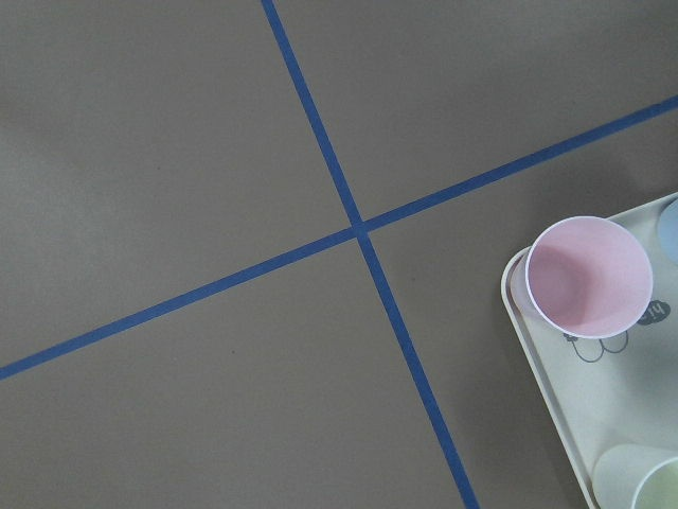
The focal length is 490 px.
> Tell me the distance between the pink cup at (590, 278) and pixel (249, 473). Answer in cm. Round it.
approx. 30 cm
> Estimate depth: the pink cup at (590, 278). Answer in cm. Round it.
approx. 37 cm
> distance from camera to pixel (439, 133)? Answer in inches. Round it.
approx. 16 in
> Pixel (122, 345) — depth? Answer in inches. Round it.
approx. 16 in
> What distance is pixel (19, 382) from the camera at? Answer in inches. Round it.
approx. 16 in
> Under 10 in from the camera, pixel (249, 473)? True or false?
false
